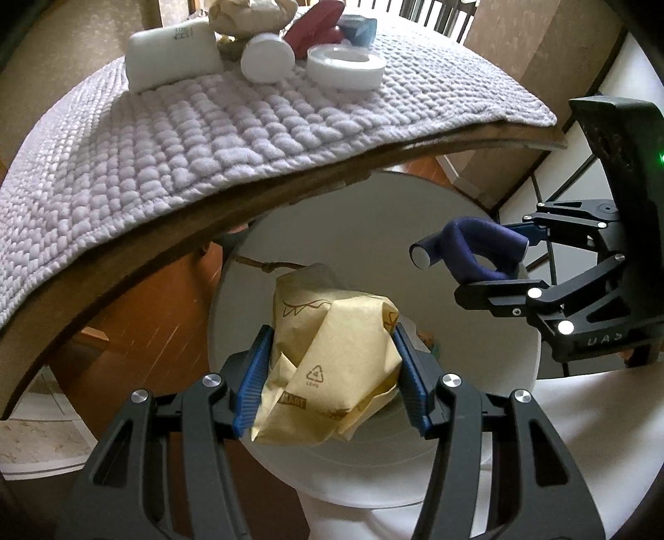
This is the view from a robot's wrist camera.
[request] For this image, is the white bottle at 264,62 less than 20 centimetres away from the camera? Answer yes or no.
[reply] Yes.
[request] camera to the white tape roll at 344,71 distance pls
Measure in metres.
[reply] Approx. 0.112 metres.
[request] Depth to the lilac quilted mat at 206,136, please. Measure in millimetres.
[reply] Approx. 95 millimetres.
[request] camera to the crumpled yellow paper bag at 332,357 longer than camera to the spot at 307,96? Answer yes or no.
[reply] No.
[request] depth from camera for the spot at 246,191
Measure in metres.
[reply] Approx. 0.093 metres.
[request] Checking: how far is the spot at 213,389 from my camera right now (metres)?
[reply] Approx. 0.068 metres.
